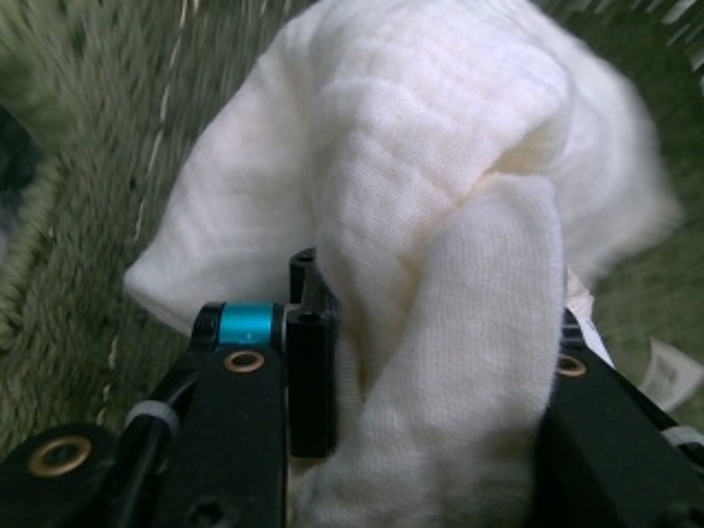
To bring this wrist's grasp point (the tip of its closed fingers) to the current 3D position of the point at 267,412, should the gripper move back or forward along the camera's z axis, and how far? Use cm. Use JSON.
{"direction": "back", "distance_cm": 5.1}

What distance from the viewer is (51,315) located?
0.391 feet

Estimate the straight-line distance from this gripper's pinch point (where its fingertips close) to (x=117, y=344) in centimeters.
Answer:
10.0

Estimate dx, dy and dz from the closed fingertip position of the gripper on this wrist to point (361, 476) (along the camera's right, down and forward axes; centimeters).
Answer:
(-0.2, 2.3, -4.7)

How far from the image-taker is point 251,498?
4.9cm

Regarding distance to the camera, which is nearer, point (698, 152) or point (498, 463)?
point (498, 463)

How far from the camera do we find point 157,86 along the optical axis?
192 millimetres

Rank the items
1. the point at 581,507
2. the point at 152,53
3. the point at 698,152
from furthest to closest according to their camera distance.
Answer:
1. the point at 698,152
2. the point at 152,53
3. the point at 581,507

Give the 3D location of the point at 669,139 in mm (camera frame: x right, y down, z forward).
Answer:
(141, -55, 218)

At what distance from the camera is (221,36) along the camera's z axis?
8.47 inches

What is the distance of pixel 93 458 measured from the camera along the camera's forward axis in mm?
54

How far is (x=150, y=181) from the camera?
0.183 m

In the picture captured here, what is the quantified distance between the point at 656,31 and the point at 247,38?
0.199m

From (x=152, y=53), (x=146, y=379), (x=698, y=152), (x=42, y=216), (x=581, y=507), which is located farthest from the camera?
(x=698, y=152)

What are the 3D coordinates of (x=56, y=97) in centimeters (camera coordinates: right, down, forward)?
(-6.6, -3.7, 10.3)

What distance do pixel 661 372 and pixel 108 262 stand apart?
197 millimetres

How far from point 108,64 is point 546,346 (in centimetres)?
13.9

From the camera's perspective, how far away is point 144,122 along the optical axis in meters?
0.178

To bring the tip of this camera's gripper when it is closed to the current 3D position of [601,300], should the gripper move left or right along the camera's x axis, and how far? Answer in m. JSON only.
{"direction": "right", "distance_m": 0.091}

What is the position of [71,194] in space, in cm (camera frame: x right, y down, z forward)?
(-7.3, -1.8, 12.1)

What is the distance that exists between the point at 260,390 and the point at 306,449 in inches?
0.92

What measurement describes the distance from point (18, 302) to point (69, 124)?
0.144 feet

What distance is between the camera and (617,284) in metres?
0.189

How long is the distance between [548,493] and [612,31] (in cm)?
24.7

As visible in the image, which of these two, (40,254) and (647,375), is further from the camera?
(647,375)

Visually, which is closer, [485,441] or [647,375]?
[485,441]

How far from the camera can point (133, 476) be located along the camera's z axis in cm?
5.7
